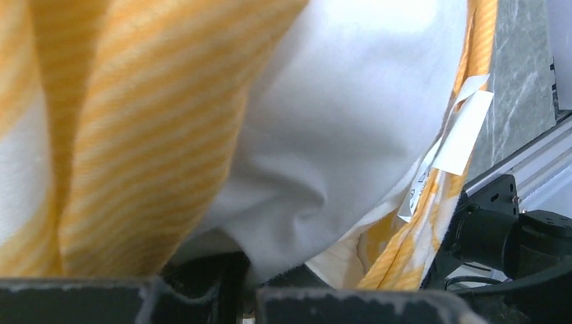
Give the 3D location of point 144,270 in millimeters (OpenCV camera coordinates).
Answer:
(-28, 21, 67)

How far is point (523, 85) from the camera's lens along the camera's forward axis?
47.5 cm

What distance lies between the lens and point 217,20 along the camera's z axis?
0.180 ft

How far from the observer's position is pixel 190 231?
6.9 centimetres

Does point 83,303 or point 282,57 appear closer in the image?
point 83,303

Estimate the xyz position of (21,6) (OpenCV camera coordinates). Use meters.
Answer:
(-0.039, -0.023, 0.051)

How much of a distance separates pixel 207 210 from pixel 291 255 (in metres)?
0.023

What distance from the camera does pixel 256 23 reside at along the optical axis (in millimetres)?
58

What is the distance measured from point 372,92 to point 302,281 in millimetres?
43

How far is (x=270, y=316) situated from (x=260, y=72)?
0.145 feet

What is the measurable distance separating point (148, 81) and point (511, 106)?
20.40 inches

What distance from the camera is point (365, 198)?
0.084m

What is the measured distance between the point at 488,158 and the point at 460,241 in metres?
0.117

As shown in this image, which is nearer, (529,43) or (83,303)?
(83,303)

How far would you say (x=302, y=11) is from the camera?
6.3 centimetres

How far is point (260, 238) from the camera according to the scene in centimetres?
7.6

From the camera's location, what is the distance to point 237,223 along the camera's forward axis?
75mm

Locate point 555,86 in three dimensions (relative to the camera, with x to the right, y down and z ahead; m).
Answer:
(0.395, -0.110, 0.541)

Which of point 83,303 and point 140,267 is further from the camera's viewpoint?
point 140,267

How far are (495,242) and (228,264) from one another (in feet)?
1.229

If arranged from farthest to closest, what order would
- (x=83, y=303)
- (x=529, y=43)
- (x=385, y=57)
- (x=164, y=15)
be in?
1. (x=529, y=43)
2. (x=385, y=57)
3. (x=164, y=15)
4. (x=83, y=303)

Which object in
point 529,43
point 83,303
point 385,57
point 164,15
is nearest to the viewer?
point 83,303

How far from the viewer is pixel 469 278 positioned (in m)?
0.407
